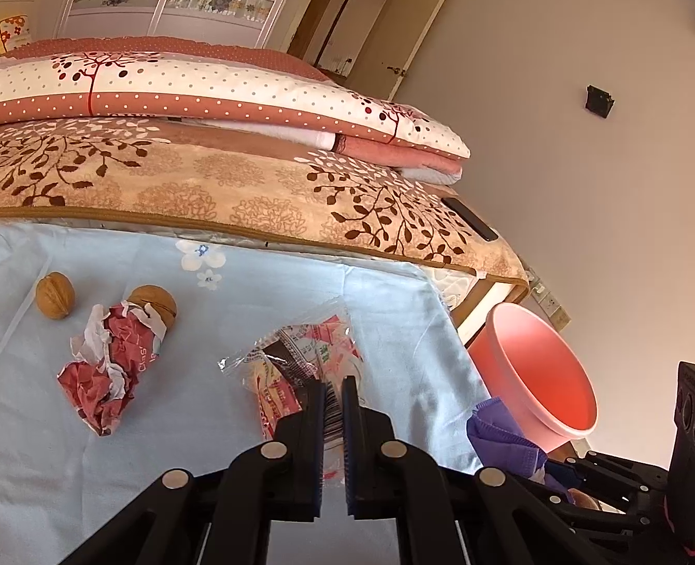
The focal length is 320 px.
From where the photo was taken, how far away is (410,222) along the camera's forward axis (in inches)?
21.34

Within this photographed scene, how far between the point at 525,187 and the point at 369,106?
1.23 m

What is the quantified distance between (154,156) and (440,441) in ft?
1.62

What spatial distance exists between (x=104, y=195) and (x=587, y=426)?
667 mm

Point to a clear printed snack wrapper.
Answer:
[300, 358]

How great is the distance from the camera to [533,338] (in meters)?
0.45

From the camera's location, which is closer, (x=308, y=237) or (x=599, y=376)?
(x=308, y=237)

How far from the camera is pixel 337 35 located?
269.5cm

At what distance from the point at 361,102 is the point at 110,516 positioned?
70.4 cm

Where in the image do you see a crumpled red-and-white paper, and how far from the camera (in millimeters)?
(109, 363), 133 millimeters

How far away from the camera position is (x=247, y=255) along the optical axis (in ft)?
0.96

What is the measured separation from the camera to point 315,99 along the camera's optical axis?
535mm

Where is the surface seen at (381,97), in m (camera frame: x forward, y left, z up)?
(2.441, -0.311, 1.615)

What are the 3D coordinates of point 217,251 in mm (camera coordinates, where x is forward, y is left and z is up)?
(278, 119, 30)

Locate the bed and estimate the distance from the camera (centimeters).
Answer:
(207, 192), 36.8 centimeters

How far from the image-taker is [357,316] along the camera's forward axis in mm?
315

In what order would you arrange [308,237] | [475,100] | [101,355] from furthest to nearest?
[475,100] > [308,237] > [101,355]

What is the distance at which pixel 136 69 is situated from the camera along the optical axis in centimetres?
37.7

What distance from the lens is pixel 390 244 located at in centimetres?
50.3

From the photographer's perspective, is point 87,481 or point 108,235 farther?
point 108,235
